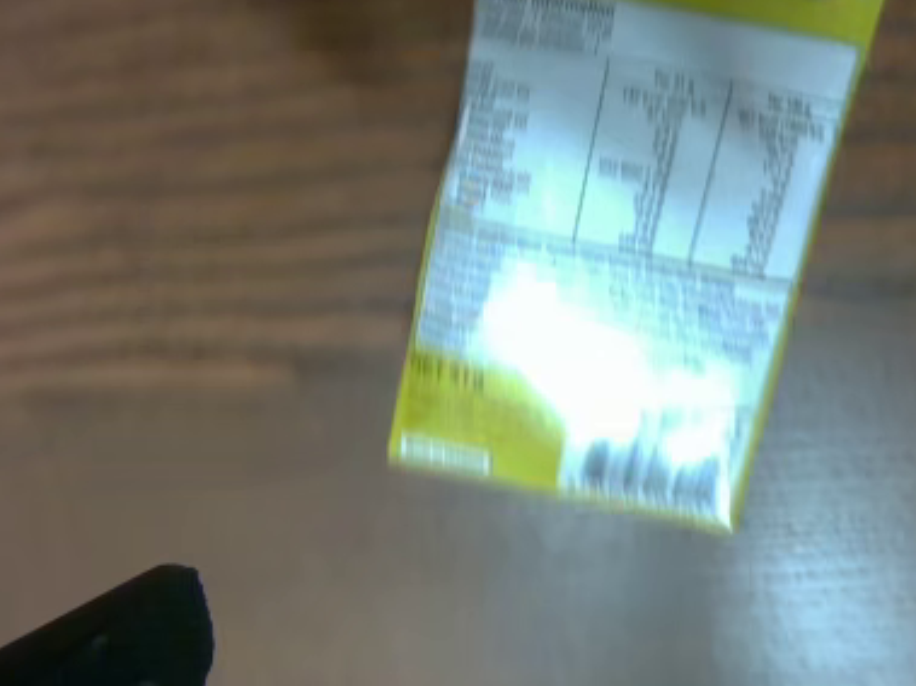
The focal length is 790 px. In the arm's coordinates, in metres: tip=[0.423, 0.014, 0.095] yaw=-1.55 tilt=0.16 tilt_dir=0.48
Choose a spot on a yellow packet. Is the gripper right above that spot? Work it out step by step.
Yellow packet: at (677, 8)
Going straight down, the gripper lands at: (581, 394)
Gap right in the picture: about 0.016 m
Gap up in the picture: about 0.074 m
Picture right, in the arm's axes = (cos(yaw), sin(yaw)) = (cos(-1.55), sin(-1.55)) = (0.021, -1.000)
Picture up, in the arm's axes = (-sin(yaw), cos(yaw)) = (1.000, 0.021)
Move = gap right * picture right + gap up * picture up = 0.016 * (0.021, -1.000) + 0.074 * (1.000, 0.021) = (0.074, -0.014) m
Target = tip + move = (0.423, 0.014) + (0.074, -0.014) = (0.497, 0.000) m
Length of the move = sqrt(0.074^2 + (-0.014)^2) = 0.075 m
Lined up (within 0.02 m)? 0.075 >= 0.02, so no
